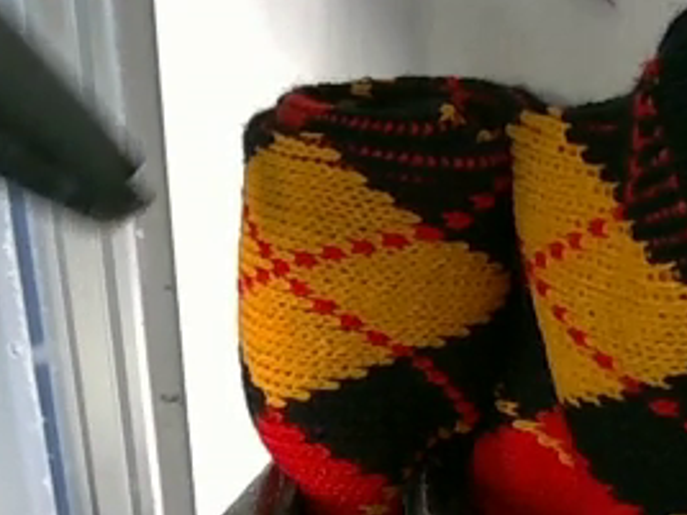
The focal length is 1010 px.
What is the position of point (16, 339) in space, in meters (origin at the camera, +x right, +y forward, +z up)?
(-0.099, 0.309, -0.025)

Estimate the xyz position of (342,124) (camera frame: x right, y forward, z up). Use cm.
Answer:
(0.0, 12.0, 1.5)

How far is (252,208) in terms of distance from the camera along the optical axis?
0.127m

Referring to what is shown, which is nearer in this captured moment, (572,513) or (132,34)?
(572,513)

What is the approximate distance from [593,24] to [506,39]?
0.015 meters

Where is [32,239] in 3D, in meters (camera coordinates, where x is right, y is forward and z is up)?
(-0.087, 0.287, 0.005)

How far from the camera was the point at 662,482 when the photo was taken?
0.105 m

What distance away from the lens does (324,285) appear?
0.399 feet

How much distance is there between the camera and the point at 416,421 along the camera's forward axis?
12.7cm

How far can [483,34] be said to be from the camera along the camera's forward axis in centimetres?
13.7

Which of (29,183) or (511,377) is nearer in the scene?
(29,183)

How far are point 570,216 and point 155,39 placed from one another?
0.426 feet

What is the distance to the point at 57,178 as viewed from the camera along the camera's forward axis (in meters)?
0.100

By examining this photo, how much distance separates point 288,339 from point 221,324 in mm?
92

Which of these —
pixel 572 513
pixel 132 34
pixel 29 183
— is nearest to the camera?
pixel 29 183

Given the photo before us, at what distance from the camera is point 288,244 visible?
4.84 inches

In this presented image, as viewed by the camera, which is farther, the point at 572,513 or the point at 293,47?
the point at 293,47

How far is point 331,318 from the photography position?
0.122 meters

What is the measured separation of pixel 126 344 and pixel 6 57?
6.14 inches

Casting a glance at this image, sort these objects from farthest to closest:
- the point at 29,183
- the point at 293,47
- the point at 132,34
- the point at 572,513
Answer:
the point at 132,34, the point at 293,47, the point at 572,513, the point at 29,183

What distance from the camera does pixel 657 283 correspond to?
0.314ft

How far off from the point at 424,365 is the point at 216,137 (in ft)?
0.294

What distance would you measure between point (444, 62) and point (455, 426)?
0.168ft
